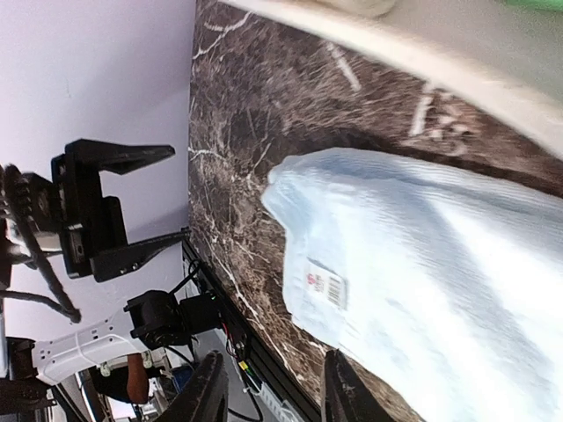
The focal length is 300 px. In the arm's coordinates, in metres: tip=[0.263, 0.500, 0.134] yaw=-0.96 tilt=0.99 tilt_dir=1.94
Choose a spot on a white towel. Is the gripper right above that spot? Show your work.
White towel: at (423, 267)
Spot straight below the gripper: (430, 278)
Gap right in the picture: about -0.006 m
Gap up in the picture: about 0.005 m
Picture right, in the arm's axes = (cos(yaw), sin(yaw)) = (cos(-0.96), sin(-0.96)) = (0.574, -0.819)
Picture up, in the arm's axes = (-sin(yaw), cos(yaw)) = (0.819, 0.574)
Move = gap right * picture right + gap up * picture up = -0.006 * (0.574, -0.819) + 0.005 * (0.819, 0.574) = (0.001, 0.008) m
Target = tip + move = (0.263, 0.500) + (0.001, 0.008) = (0.264, 0.508) m
Length of the move = sqrt(0.001^2 + 0.008^2) = 0.008 m
Lined up (within 0.02 m)? 0.008 < 0.02, so yes
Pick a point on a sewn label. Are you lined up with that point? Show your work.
Sewn label: at (323, 281)
Spot straight below the gripper: (430, 278)
Gap right in the picture: about -0.090 m
Gap up in the picture: about -0.037 m
Picture right, in the arm's axes = (cos(yaw), sin(yaw)) = (cos(-0.96), sin(-0.96)) = (0.574, -0.819)
Picture up, in the arm's axes = (-sin(yaw), cos(yaw)) = (0.819, 0.574)
Move = gap right * picture right + gap up * picture up = -0.090 * (0.574, -0.819) + (-0.037) * (0.819, 0.574) = (-0.082, 0.052) m
Target = tip + move = (0.263, 0.500) + (-0.082, 0.052) = (0.181, 0.552) m
Length of the move = sqrt((-0.082)^2 + 0.052^2) = 0.097 m
Lined up (within 0.02 m)? 0.097 >= 0.02, so no
